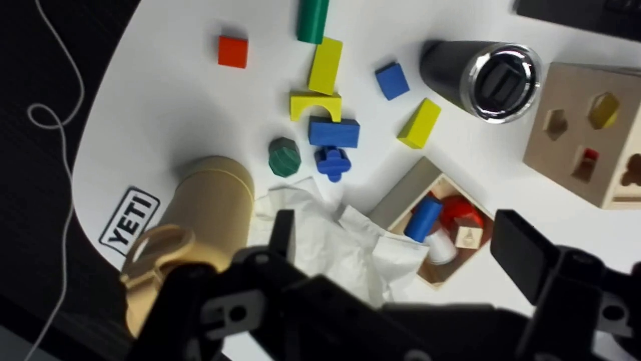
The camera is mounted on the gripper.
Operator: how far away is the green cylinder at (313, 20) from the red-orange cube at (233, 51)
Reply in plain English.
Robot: I'd say 9.5 centimeters.
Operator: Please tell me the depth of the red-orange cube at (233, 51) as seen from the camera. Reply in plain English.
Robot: Its depth is about 40.8 centimeters.
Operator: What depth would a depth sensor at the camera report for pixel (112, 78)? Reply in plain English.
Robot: It's roughly 43.1 centimeters from the lens.
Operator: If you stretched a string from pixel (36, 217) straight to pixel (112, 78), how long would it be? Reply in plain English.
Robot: Somewhere around 107.7 centimeters.
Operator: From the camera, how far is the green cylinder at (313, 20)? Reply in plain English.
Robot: Looks like 40.7 centimeters.
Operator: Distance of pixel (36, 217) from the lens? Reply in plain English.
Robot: Looks like 121.5 centimeters.
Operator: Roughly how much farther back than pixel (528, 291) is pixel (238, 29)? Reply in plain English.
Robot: Pixel (238, 29) sits 29.2 centimeters further back.
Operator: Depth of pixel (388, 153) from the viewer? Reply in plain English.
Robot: Around 50.4 centimeters.
